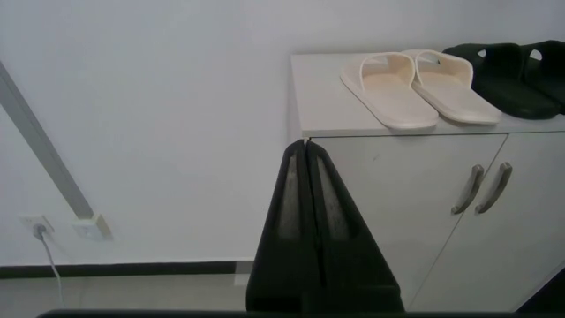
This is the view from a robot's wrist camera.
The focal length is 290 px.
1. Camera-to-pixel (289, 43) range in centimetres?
approx. 55.3 cm
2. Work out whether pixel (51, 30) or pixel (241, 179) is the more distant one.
pixel (241, 179)
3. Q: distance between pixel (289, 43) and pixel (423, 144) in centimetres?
approx. 32.8 cm
